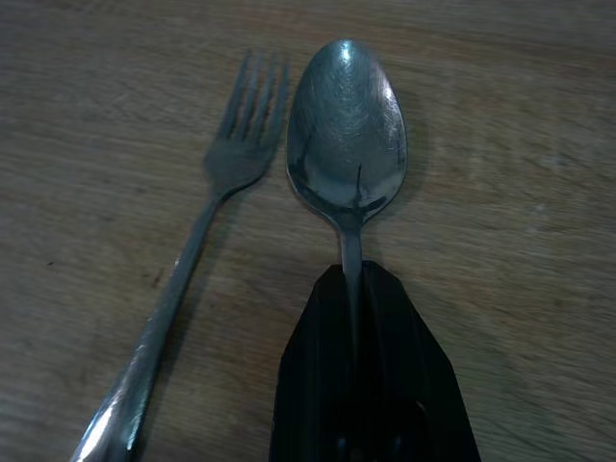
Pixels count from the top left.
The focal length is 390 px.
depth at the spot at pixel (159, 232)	10.1 cm
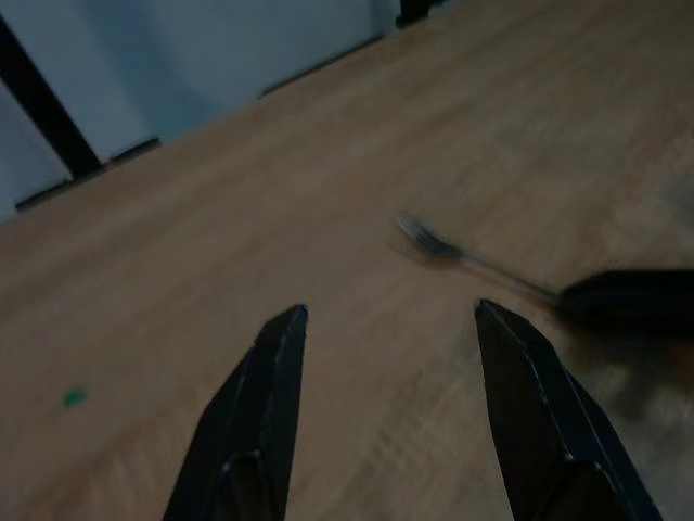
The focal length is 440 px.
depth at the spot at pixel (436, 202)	34.5 cm
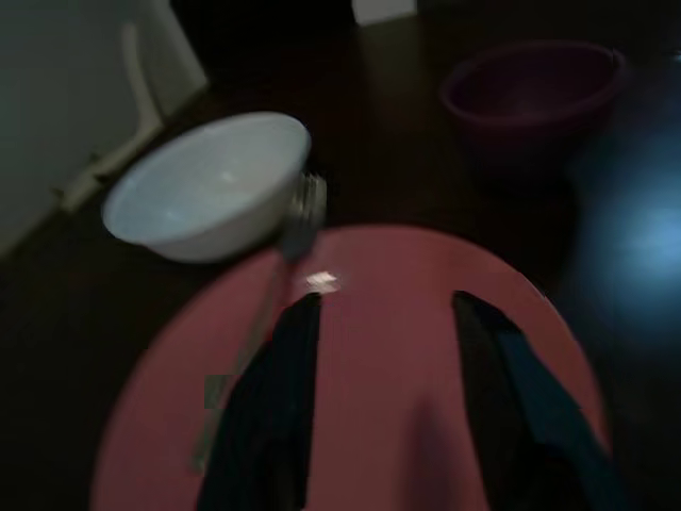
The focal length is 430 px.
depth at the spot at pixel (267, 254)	25.4 cm
